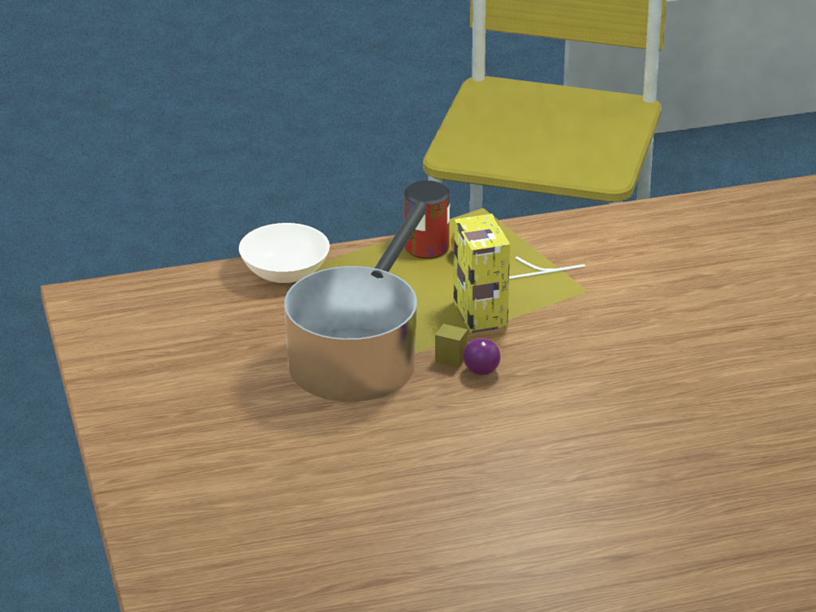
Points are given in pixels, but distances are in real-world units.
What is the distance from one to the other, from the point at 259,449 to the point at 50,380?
1.68 meters

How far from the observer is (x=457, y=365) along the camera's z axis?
3599 millimetres

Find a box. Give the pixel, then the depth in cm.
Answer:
(481, 273), 361.9 cm

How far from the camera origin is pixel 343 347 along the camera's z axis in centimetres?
346.9

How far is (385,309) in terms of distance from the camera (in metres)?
3.65

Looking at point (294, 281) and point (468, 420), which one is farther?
point (294, 281)

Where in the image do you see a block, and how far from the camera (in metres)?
(450, 345), 3.584 metres

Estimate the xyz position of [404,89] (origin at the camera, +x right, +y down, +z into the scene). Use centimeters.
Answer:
(-0.9, -55.9, 608.5)

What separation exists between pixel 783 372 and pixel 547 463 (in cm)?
43.4

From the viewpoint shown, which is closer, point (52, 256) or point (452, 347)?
point (452, 347)

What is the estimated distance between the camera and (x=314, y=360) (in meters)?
3.50

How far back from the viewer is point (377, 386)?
138.58 inches

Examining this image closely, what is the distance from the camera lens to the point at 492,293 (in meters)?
3.65

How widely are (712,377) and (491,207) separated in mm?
2065

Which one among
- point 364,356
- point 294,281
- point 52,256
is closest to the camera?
point 364,356

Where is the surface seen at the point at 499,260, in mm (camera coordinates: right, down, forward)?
(140, -70, 3615)

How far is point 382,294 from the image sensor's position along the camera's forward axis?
143.08 inches

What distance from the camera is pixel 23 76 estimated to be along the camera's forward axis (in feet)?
20.16

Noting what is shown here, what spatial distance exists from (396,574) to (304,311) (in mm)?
576
